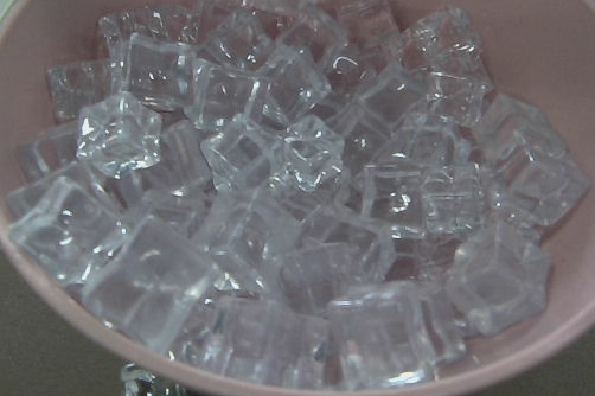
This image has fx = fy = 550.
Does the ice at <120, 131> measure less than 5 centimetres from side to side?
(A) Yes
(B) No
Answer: A
